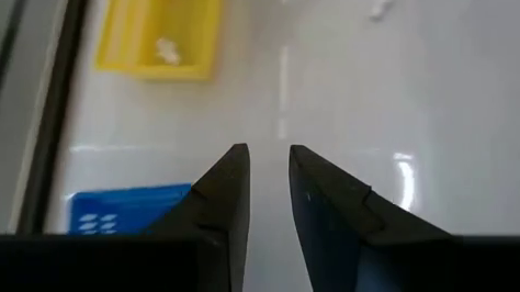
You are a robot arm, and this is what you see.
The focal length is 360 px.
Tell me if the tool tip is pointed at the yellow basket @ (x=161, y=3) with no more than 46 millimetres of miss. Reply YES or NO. NO
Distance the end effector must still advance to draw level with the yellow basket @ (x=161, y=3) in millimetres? 320 millimetres
